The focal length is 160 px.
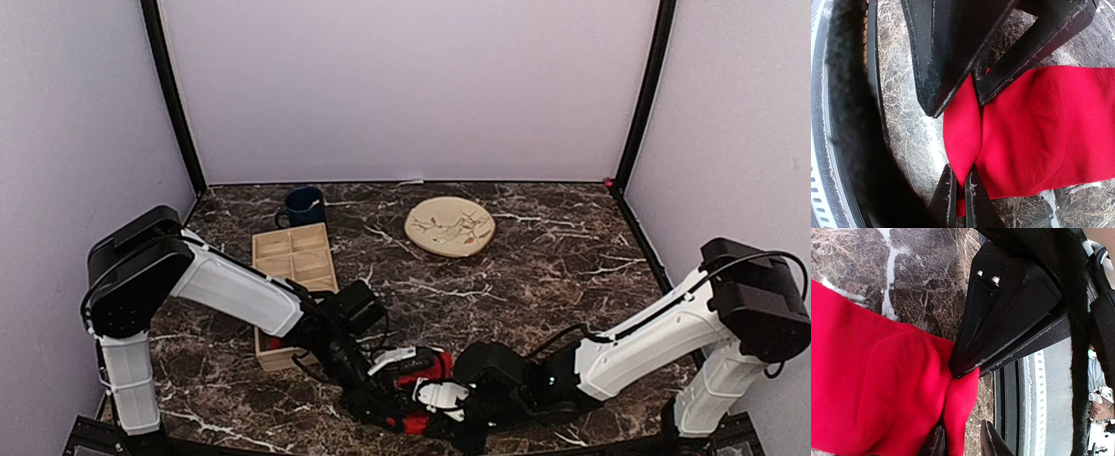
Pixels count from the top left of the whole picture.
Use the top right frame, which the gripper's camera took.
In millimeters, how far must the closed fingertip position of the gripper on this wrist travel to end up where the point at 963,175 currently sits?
9

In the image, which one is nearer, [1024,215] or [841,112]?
[1024,215]

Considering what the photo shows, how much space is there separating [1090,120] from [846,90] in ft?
0.588

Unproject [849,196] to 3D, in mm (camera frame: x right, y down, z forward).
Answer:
(-90, 68, 102)

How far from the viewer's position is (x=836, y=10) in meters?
0.125

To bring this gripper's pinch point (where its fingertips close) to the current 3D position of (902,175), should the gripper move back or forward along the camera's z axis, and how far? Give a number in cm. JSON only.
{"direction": "forward", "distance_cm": 1.9}

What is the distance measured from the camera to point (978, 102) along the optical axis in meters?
0.084

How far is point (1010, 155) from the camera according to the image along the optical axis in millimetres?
84

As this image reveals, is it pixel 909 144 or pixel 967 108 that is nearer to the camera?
pixel 967 108

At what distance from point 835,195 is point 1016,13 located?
208 millimetres

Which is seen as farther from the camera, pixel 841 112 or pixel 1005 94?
pixel 841 112

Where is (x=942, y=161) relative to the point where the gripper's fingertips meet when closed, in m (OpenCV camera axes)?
(-0.011, -0.001, 0.016)

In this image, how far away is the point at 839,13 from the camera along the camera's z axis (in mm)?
124

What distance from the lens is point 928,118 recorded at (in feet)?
0.329

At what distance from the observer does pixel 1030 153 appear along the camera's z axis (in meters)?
0.081

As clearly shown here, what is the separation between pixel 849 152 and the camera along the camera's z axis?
0.106 meters

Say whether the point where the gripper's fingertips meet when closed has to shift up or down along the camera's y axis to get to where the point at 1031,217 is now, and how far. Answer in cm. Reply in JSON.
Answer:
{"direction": "down", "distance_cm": 3.8}

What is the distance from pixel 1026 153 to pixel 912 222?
9.0cm

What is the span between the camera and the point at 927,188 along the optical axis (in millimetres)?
96

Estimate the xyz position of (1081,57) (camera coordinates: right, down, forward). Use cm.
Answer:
(9.0, -4.2, 9.0)

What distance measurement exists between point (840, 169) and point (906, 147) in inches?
2.70

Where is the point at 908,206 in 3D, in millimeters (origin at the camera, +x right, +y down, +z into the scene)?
(-34, 63, 97)

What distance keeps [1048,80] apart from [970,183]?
2.76 inches

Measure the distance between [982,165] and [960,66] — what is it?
0.061 meters

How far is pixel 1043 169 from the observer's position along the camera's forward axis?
7.8 centimetres
